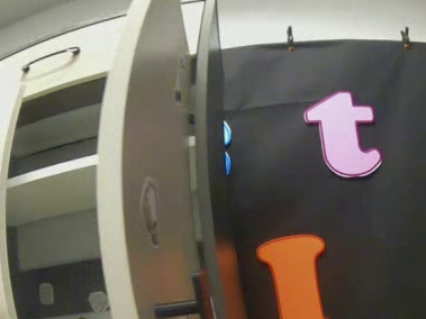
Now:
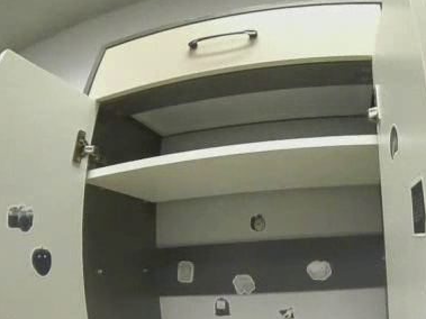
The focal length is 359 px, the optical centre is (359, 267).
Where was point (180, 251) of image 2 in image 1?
[40, 273]
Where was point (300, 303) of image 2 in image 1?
hidden
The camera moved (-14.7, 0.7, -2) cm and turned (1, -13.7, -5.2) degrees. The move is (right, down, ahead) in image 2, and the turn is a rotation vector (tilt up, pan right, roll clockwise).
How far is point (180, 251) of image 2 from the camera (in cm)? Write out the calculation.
In image 1: (40, 273)
Lens distortion: too large to triangulate
Depth ≈ 70.3 cm
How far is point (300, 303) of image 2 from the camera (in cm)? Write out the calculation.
In image 1: hidden, so can't triangulate
Depth ≈ 74.1 cm
